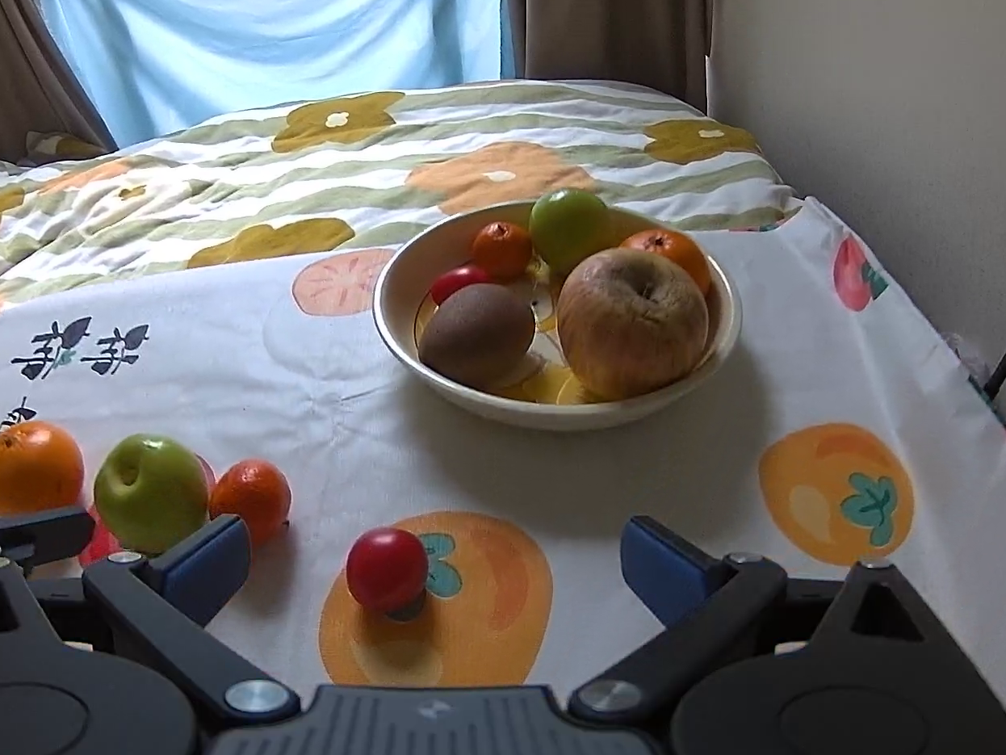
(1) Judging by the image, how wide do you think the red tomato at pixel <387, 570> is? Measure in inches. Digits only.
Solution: 1.2
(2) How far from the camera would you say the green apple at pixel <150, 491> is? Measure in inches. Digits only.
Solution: 9.0
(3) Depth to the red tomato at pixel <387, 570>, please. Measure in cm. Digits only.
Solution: 21.5
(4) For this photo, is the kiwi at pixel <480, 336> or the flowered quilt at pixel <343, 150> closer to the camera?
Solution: kiwi
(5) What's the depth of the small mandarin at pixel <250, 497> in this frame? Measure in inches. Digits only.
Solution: 9.4
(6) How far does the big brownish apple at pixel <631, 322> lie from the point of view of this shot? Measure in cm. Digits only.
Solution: 24.1
